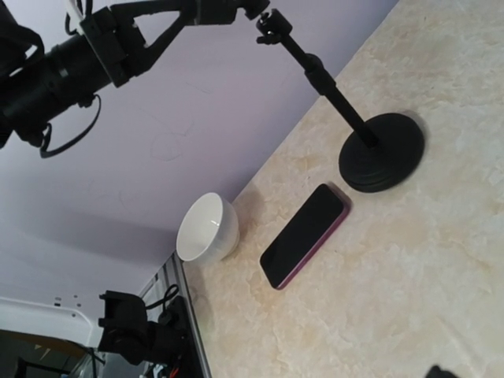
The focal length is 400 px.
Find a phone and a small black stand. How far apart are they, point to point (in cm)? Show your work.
Phone: at (324, 210), depth ≈ 51.1 cm
Small black stand: at (382, 153), depth ≈ 46.6 cm
Difference across the image ≈ 9.4 cm
Depth difference = 51.1 − 46.6 = 4.5 cm
Distance = √(difference across the image² + depth difference²) = √(9.4² + 4.5²) = 10.4 cm
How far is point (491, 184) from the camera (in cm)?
36.1
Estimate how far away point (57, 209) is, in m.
0.675
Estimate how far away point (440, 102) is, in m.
0.455
